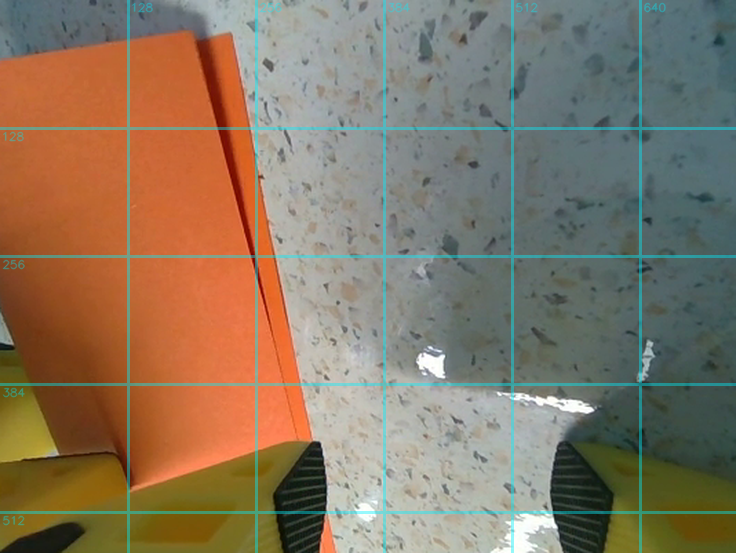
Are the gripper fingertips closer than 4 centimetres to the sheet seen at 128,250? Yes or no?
no
